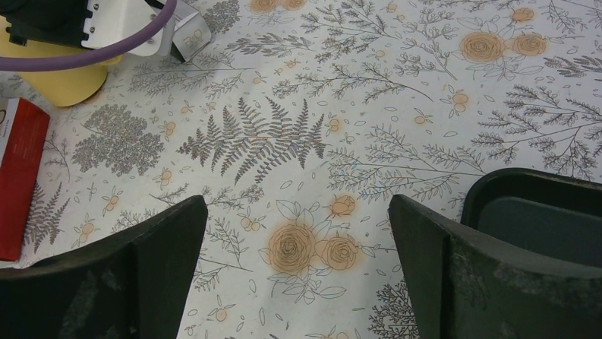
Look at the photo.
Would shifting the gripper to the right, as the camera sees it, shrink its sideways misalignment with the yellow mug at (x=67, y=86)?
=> no
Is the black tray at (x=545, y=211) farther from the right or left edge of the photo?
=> left
